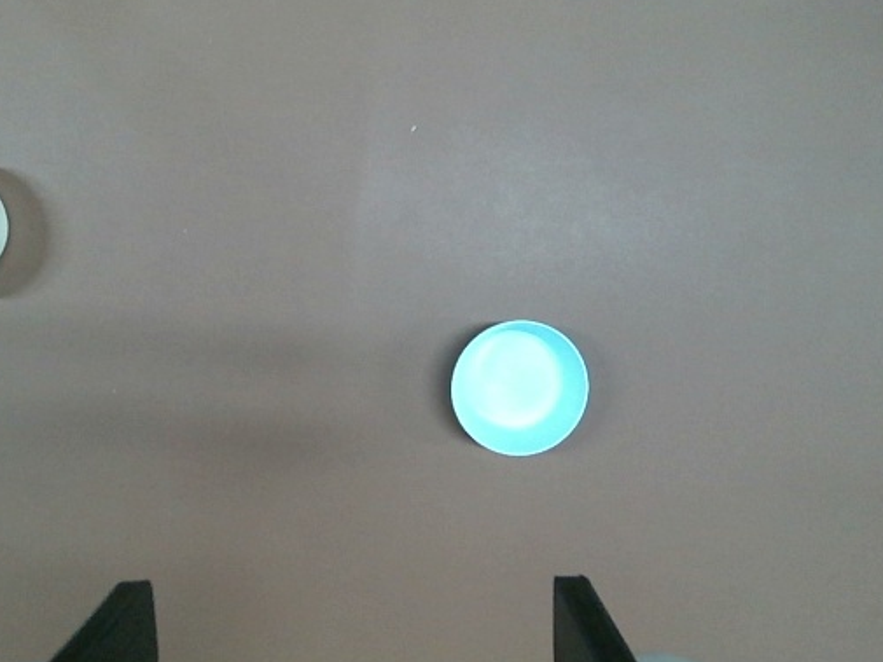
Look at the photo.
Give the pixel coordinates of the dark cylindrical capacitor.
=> Not visible.
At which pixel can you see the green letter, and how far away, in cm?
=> Not visible.
